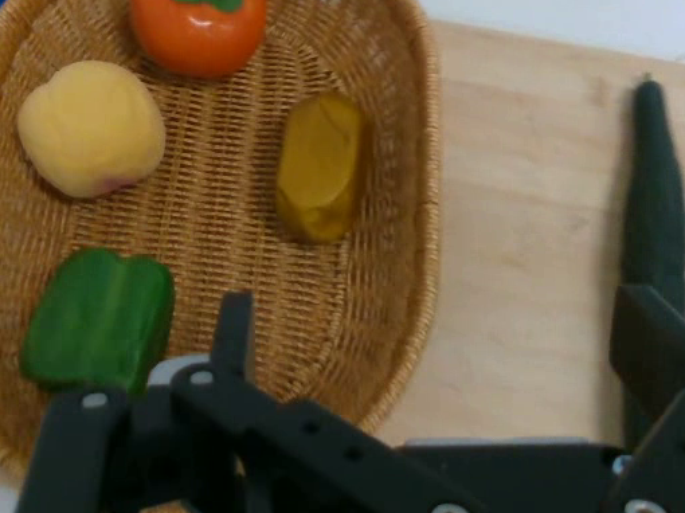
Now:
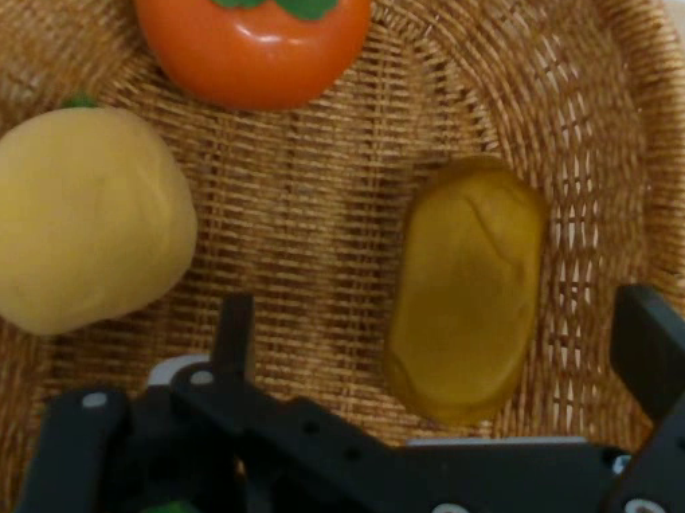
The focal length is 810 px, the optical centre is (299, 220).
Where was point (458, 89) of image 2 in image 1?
[325, 71]
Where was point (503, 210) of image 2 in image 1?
[338, 108]
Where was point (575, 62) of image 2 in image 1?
[385, 45]
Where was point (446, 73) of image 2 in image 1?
[318, 63]
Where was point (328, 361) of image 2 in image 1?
[247, 225]
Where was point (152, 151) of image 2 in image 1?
[140, 85]
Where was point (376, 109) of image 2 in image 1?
[276, 83]
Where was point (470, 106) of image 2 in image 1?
[333, 81]
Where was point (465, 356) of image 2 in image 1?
[318, 181]
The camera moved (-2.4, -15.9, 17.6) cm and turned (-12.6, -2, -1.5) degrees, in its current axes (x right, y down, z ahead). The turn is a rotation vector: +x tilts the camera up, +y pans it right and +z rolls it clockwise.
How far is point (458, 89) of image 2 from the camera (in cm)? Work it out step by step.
In image 1: (325, 71)
Lens distortion: small
With the camera's turn undone = (325, 71) rotated by (12.6, 2, 1.5) degrees = (363, -123)
Shift in y = -123 - 89 = -212 px
Pixels from centre = -123 - 220 = -343 px
Depth = (focal length * move down - pixels from centre * move ahead) / shift = (810 * (-15.9) - (-343) * 17.6) / (-212) = (-12879 - (-6036.8)) / (-212) = -6842.2 / (-212) = 32.3 cm
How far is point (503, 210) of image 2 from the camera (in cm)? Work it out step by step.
In image 1: (338, 108)
Lens distortion: small
With the camera's turn undone = (338, 108) rotated by (12.6, 2, 1.5) degrees = (375, -81)
Shift in y = -81 - 210 = -291 px
Pixels from centre = -81 - 220 = -301 px
Depth = (focal length * move down - pixels from centre * move ahead) / shift = (810 * (-15.9) - (-301) * 17.6) / (-291) = (-12879 - (-5297.6)) / (-291) = -7581.4 / (-291) = 26.1 cm
